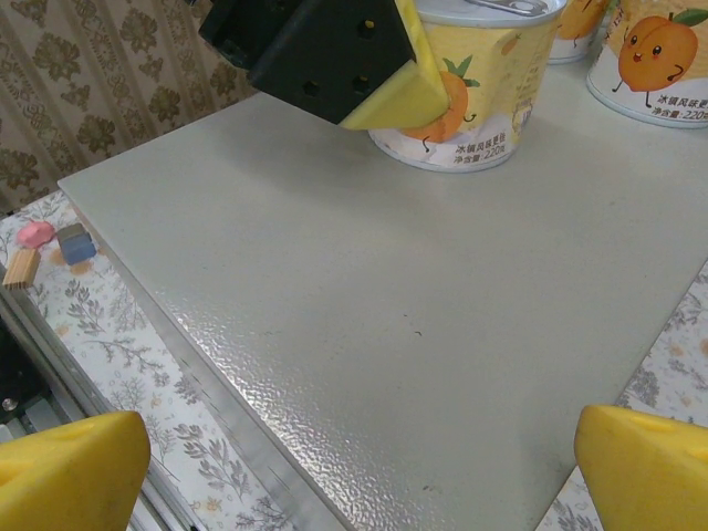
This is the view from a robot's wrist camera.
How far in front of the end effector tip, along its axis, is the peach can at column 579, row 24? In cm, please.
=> 20.4 centimeters
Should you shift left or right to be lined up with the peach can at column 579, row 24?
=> right
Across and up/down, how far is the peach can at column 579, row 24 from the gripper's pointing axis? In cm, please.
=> 12.5 centimeters right / 9.3 centimeters up
